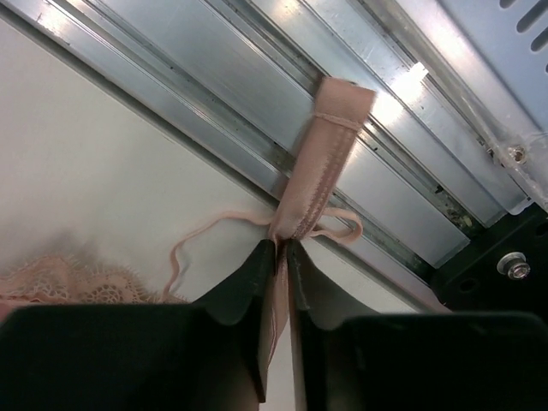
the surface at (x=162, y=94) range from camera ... 117mm
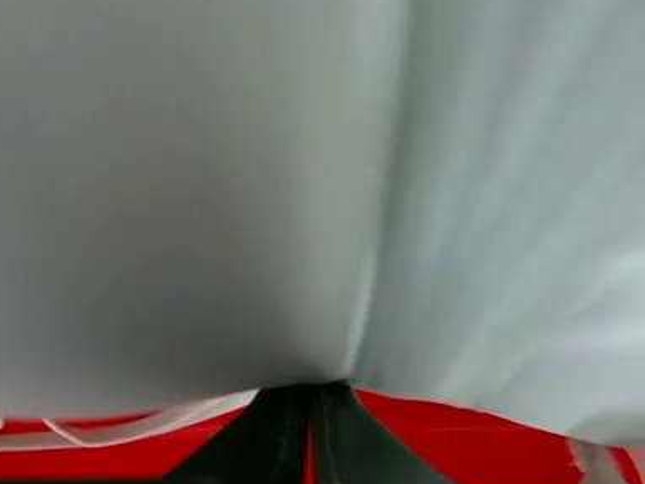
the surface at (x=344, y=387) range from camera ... 119mm
